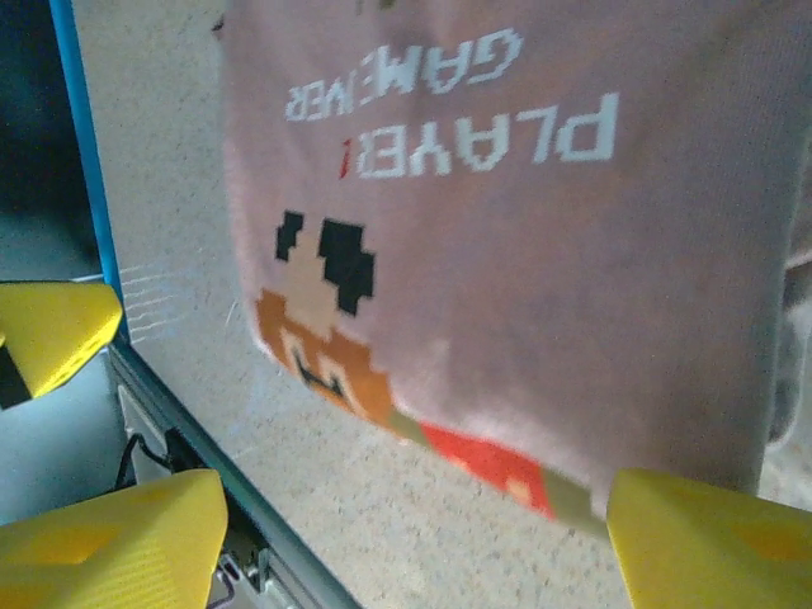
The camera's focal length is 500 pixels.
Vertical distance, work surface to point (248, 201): 0.043 m
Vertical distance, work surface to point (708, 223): 0.049 m
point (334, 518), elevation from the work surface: 0.000 m
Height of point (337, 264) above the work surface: 0.053 m
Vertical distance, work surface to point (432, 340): 0.058 m
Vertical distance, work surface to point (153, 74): 0.000 m
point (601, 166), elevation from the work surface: 0.050 m
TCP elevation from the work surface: 0.096 m
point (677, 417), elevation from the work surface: 0.056 m
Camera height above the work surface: 0.150 m
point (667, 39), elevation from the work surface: 0.046 m
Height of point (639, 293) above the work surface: 0.053 m
